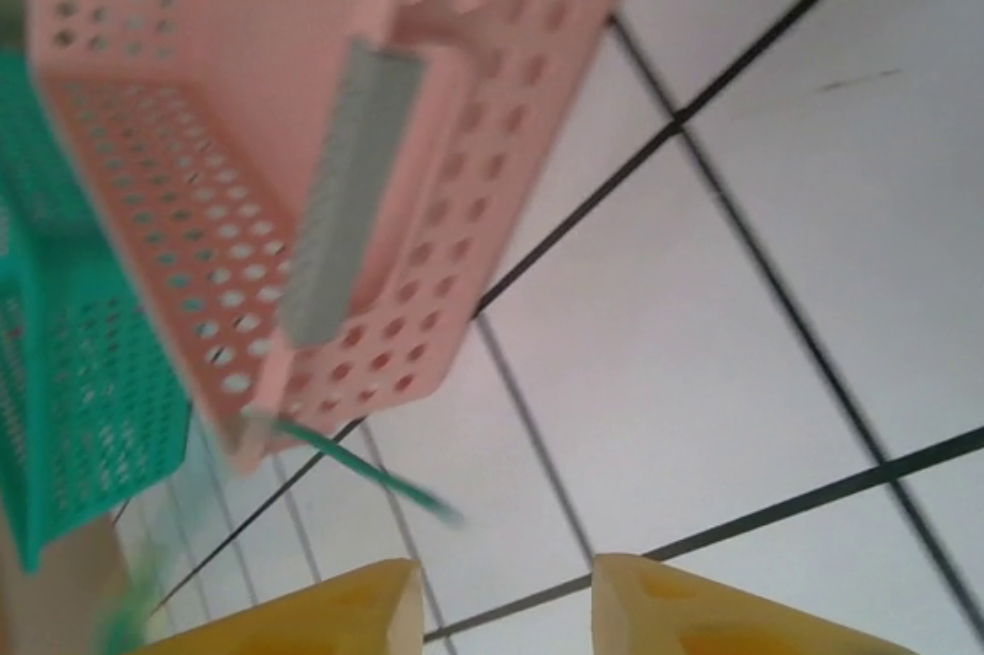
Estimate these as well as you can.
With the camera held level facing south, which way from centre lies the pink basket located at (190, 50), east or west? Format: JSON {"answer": "east"}
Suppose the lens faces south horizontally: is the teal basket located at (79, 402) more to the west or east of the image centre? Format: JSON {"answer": "east"}
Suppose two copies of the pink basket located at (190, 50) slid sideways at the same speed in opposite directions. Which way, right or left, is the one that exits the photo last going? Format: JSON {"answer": "right"}
